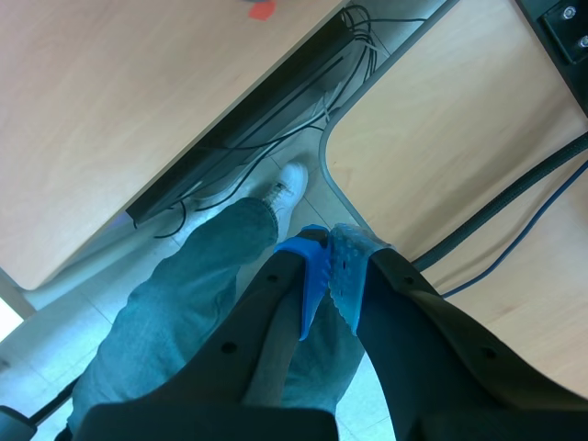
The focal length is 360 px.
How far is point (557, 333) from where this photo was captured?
16.40 inches

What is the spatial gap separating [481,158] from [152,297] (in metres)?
0.631

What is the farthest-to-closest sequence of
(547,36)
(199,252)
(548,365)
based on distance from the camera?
(199,252) → (548,365) → (547,36)

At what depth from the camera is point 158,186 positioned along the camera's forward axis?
600 millimetres

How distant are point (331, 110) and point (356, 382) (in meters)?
0.954

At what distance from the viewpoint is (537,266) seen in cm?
39.8

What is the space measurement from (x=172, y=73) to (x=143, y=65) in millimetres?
34

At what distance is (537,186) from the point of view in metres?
0.375

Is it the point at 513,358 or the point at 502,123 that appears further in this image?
the point at 502,123

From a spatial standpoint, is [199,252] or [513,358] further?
[199,252]

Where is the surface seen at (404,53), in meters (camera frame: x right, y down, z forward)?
(0.107, -0.173, 0.356)

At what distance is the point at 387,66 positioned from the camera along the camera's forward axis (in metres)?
0.362

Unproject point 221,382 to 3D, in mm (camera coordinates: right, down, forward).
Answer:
(-13, 26, 61)

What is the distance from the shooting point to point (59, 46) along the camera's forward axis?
406 millimetres

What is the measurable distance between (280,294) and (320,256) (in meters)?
0.034

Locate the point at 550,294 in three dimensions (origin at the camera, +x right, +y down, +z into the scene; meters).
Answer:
(0.288, 0.076, 0.405)

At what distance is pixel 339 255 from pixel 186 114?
0.354 metres

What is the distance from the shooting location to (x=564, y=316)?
1.346 feet

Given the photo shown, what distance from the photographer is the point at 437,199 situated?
390mm

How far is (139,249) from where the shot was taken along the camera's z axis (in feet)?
4.163

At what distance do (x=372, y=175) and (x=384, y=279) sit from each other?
31.0 centimetres

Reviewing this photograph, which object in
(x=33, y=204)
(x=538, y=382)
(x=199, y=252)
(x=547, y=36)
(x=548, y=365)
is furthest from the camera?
(x=199, y=252)

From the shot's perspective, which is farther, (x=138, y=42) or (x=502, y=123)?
(x=138, y=42)
